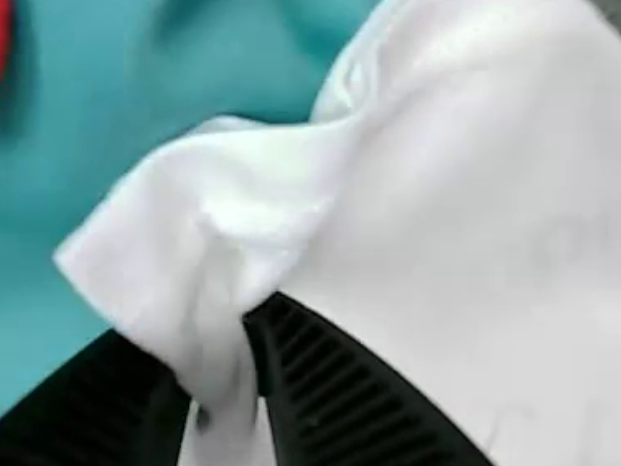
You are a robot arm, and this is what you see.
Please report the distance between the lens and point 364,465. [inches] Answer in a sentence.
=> In camera coordinates, point 364,465 has a depth of 3.6 inches.
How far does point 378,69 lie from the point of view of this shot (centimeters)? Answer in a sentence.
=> The z-distance from the camera to point 378,69 is 12.8 centimeters.
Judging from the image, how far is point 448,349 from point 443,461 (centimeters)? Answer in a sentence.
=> The actual distance between point 448,349 and point 443,461 is close to 7.2 centimeters.
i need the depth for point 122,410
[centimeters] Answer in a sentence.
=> The depth of point 122,410 is 9.9 centimeters.
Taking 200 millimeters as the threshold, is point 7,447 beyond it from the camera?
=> No
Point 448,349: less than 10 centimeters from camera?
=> No
